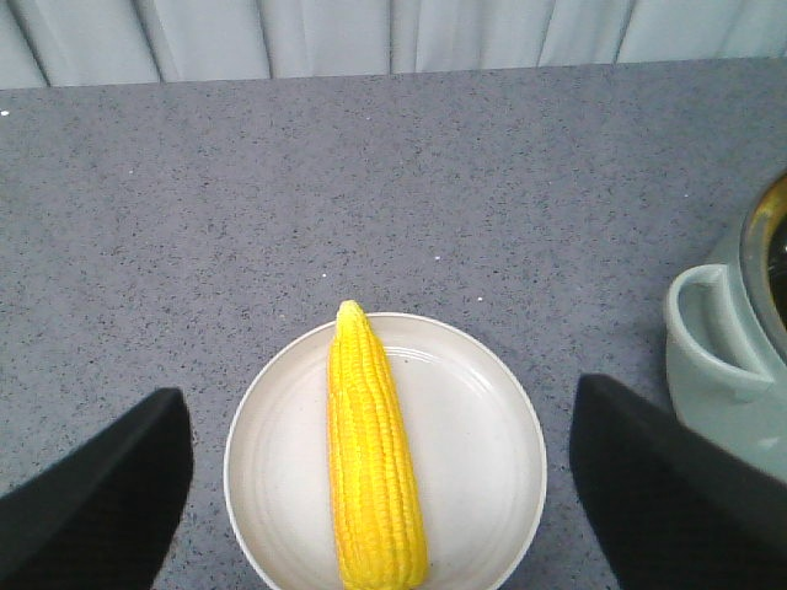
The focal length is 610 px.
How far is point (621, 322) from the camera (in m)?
0.46
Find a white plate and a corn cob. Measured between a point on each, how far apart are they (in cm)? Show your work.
White plate: pixel (474, 430), depth ~ 40.1 cm
Corn cob: pixel (378, 525), depth ~ 33.1 cm
Difference in the image plane ~ 7.1 cm
Depth difference = 40.1 - 33.1 = 7.0 cm
Total distance = sqrt(difference in the image plane**2 + depth difference**2) = sqrt(7.1**2 + 7.0**2) = 10.0 cm
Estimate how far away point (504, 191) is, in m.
0.55
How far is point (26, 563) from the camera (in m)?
0.07
